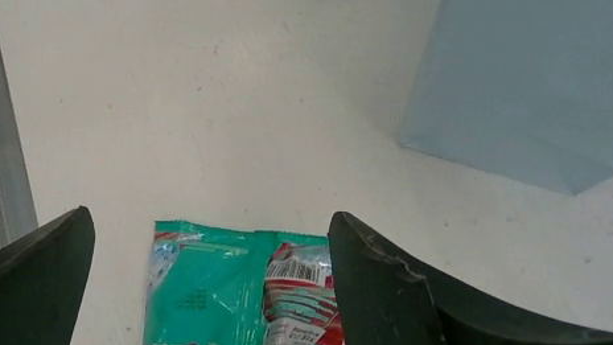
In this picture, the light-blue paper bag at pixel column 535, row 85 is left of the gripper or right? Right
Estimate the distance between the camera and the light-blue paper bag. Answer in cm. Roughly 23.4 cm
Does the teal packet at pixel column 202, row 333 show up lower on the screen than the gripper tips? Yes
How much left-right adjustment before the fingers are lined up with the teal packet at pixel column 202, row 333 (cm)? Left by 1.0 cm
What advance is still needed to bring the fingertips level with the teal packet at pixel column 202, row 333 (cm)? Roughly 2.6 cm
